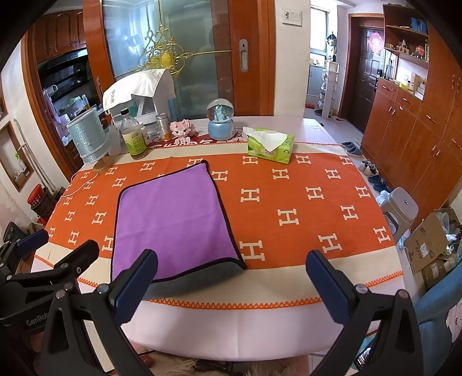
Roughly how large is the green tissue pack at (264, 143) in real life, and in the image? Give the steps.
Real size ≈ 13.5 cm
Opposite edges: (247, 140), (292, 150)
Apparent size = √((292 − 247)² + (150 − 140)²) = 46 px
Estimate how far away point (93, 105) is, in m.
1.293
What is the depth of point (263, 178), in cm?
48.1
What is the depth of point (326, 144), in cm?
59.4
